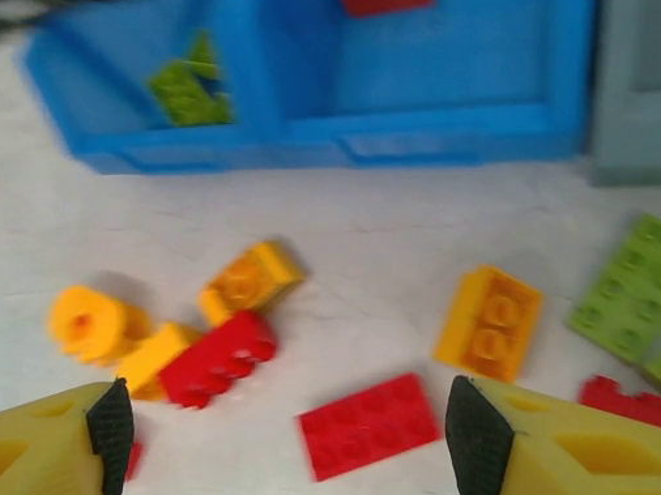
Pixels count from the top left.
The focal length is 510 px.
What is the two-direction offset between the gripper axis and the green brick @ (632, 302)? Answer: 15.4 cm to the right / 6.2 cm down
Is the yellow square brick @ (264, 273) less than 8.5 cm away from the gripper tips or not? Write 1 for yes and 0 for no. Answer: 0
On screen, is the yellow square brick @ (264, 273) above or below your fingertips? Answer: above
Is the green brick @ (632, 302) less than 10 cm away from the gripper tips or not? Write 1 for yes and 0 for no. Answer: 0
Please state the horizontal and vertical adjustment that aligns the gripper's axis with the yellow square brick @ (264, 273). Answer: 1.1 cm to the left / 8.7 cm down
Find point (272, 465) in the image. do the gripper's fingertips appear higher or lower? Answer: higher
